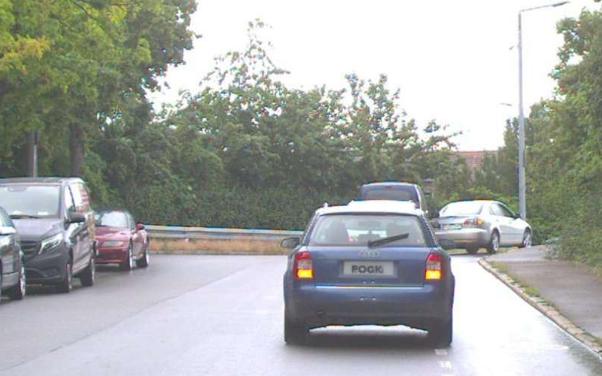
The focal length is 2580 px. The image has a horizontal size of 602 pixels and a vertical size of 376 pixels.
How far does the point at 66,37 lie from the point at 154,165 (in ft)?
82.6

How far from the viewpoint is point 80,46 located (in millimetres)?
53598

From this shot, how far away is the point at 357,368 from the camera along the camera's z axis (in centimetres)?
2258

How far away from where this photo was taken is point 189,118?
76.1 m

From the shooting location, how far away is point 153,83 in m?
67.3

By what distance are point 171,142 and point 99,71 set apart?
794 inches

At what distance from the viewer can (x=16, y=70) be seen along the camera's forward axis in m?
52.5

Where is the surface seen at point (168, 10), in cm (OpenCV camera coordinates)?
(-328, -438, 6431)

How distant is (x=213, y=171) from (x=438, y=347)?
5222 cm

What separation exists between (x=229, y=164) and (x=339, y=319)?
52.9 metres

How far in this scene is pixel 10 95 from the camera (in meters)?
50.4

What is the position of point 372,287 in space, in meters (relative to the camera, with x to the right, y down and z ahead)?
(0.70, 0.96, 25.08)

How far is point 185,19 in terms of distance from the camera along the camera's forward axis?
63915mm

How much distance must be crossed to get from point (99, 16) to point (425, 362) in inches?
1291

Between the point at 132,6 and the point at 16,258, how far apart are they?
18736 mm

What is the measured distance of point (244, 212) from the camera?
78.8 meters

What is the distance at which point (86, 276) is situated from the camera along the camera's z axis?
41.8 metres

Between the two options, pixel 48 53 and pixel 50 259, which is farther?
pixel 48 53

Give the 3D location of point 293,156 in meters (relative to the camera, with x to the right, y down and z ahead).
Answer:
(-0.22, -0.97, 79.75)
